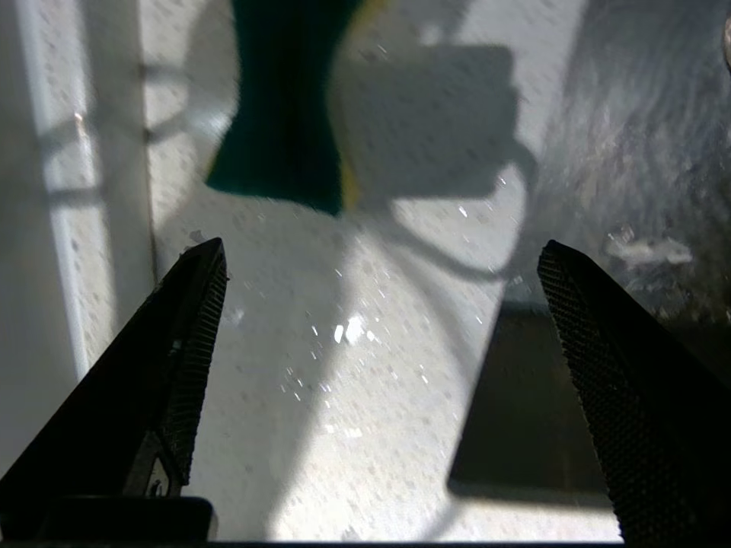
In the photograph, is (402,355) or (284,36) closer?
(284,36)

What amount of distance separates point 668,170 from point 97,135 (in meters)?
0.461

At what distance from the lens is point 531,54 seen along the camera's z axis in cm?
18.9

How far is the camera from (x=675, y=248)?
0.478 metres

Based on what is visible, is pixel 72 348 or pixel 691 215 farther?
pixel 691 215

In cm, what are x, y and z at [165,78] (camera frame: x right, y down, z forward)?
(-7.5, -7.3, 18.1)

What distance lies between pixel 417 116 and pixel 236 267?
3.97 inches

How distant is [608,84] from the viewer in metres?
0.411

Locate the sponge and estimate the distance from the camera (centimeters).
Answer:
[281,114], 17.8 centimeters

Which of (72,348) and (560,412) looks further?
(560,412)

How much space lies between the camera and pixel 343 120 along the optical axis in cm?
19.4

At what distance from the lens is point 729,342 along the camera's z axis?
1.637ft

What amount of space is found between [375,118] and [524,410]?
9.87 inches

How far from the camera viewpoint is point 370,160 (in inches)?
7.93

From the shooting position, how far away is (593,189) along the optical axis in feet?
1.474

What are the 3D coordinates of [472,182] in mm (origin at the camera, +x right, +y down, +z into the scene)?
(44, -38, 209)

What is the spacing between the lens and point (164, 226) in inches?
8.14

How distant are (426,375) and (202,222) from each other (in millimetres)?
133
